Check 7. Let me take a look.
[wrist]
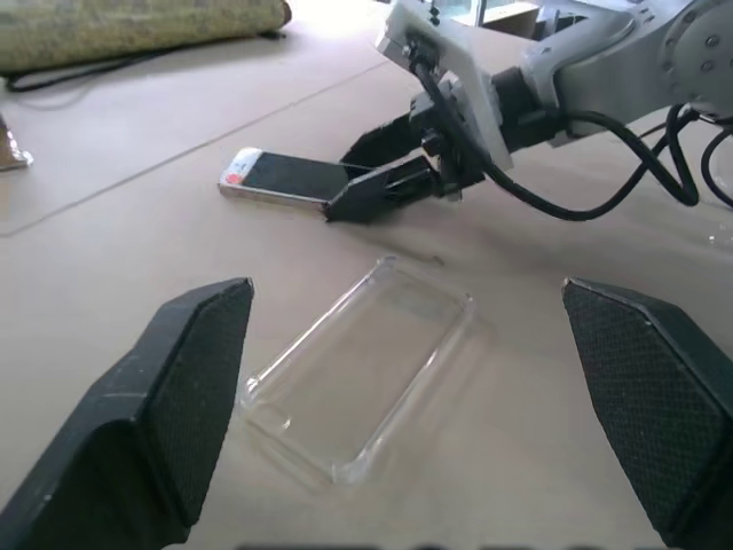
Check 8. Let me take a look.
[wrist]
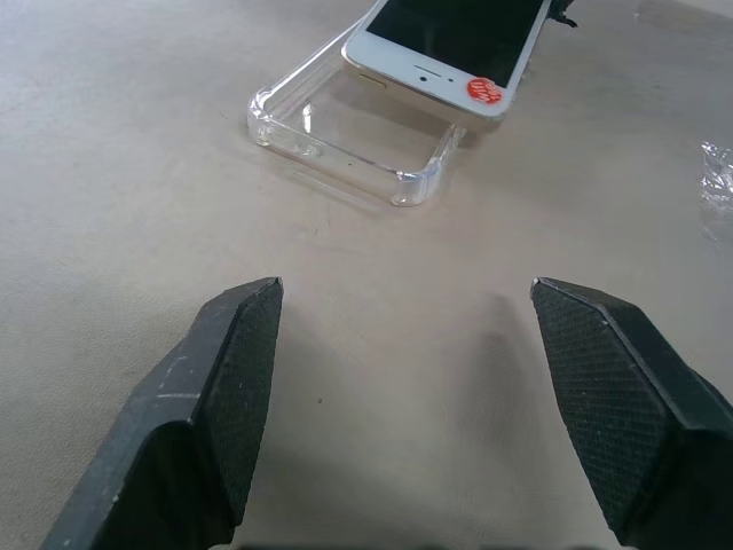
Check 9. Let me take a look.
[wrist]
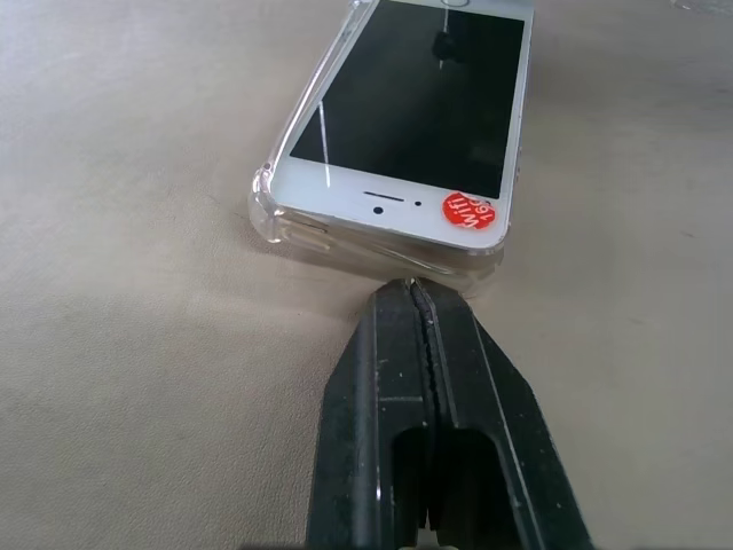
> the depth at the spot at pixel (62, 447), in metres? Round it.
0.08 m
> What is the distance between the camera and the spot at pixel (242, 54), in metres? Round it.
0.16 m
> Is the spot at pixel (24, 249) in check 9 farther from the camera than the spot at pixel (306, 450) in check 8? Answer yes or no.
yes
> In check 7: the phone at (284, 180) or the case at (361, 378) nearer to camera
the case
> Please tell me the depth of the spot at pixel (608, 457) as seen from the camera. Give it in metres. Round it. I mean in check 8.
0.07 m
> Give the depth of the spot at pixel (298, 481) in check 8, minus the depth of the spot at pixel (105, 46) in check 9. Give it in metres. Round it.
-0.07 m
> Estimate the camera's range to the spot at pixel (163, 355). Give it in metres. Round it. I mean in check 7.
0.06 m
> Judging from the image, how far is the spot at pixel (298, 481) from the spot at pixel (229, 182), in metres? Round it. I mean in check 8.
0.08 m
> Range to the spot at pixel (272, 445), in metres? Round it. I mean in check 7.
0.17 m
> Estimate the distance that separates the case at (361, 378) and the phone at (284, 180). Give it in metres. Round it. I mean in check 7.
0.16 m
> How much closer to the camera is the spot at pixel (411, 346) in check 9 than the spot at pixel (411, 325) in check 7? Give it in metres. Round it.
0.16 m
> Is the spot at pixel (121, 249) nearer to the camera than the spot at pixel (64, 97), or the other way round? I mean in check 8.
the spot at pixel (121, 249)
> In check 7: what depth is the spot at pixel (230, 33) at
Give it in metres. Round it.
0.51 m
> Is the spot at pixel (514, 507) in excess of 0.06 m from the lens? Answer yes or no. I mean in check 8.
yes
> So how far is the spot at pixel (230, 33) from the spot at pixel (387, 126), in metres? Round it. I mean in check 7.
0.31 m
